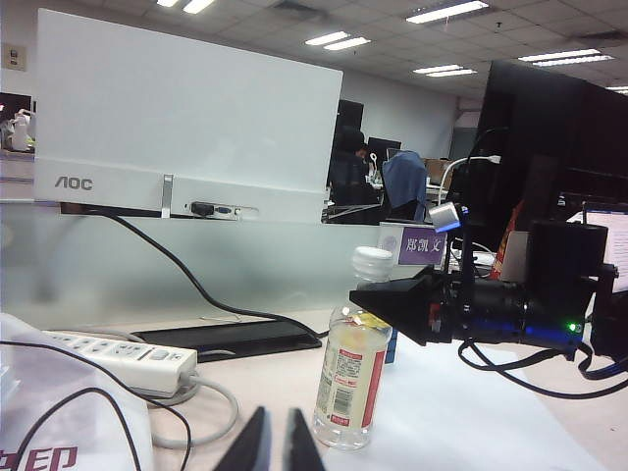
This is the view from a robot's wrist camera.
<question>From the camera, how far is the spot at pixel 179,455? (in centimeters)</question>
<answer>41.2 cm</answer>
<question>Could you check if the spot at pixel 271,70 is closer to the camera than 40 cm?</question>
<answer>No</answer>
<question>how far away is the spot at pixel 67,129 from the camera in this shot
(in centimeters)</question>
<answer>77.8 cm</answer>
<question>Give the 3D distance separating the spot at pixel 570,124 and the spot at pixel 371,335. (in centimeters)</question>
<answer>109.1 cm</answer>
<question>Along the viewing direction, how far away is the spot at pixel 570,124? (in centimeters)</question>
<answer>122.4 cm</answer>
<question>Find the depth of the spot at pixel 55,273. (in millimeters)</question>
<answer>616 mm</answer>
